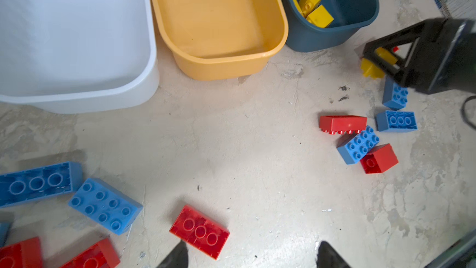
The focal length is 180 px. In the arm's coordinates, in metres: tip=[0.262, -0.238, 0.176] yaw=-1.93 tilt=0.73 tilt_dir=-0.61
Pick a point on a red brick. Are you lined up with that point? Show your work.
Red brick: at (199, 231)
Where the gripper would land if lowered vertically: (224, 214)
Offset right in the picture: about -0.031 m
Offset up in the picture: about -0.016 m
Picture right, in the arm's axes = (cos(yaw), sin(yaw)) = (cos(-1.93), sin(-1.93)) = (-0.352, -0.936)
Picture up, in the arm's axes = (-sin(yaw), cos(yaw)) = (0.936, -0.352)
Move = offset right * picture right + offset up * picture up = -0.031 * (-0.352, -0.936) + (-0.016) * (0.936, -0.352) = (-0.004, 0.035) m
New position = tip + move = (0.262, -0.238) + (-0.004, 0.035) = (0.258, -0.203) m
Length of the move = sqrt((-0.004)^2 + 0.035^2) = 0.035 m
Lined up (within 0.02 m)? 0.035 >= 0.02, so no
